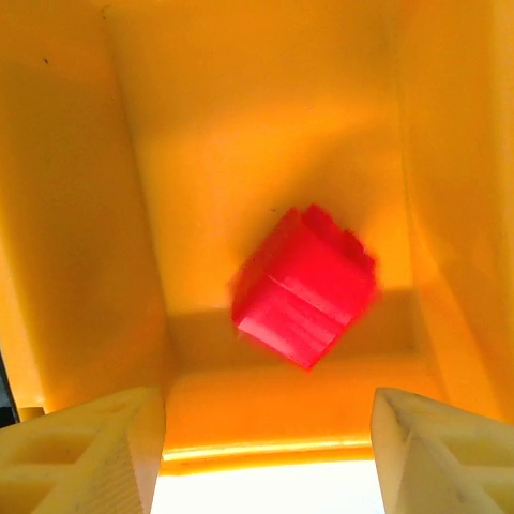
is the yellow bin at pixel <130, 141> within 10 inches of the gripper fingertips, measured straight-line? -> Yes.
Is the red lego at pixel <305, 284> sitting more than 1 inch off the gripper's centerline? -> No.
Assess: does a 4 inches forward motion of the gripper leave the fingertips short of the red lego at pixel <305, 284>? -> No.
